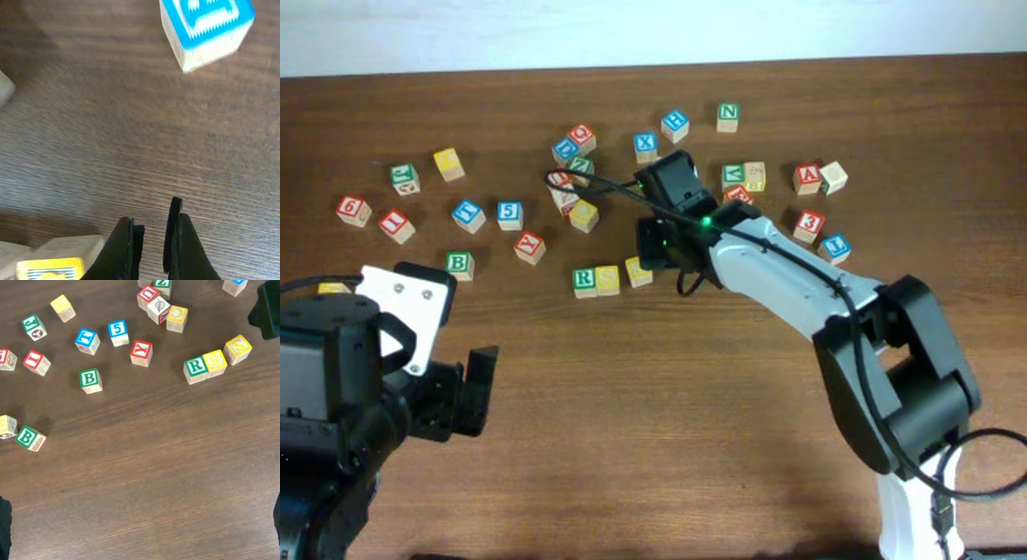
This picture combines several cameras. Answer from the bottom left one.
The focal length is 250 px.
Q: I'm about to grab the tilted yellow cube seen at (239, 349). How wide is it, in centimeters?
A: 3.7
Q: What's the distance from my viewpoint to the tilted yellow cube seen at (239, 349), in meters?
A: 0.394
